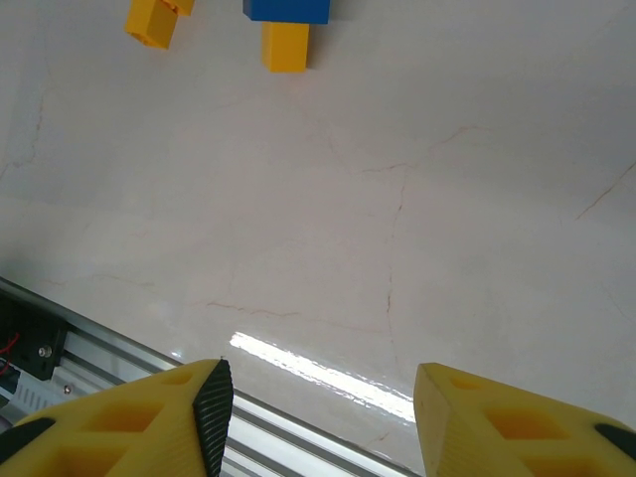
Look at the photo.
Depth reading at the spot at pixel (227,406)?
9.2 centimeters
Can you estimate how far the spot at pixel (268,332) is from the spot at pixel (227,406)?
26.1 centimeters
Which one is farther, camera-wise: the spot at pixel (394,397) or the spot at pixel (50,188)?
The spot at pixel (50,188)
Check which of the spot at pixel (268,332) and the spot at pixel (128,180) is farther from the camera.
The spot at pixel (128,180)
How far away does the spot at pixel (472,333) sit from the point where this was shot?
28.8 centimeters
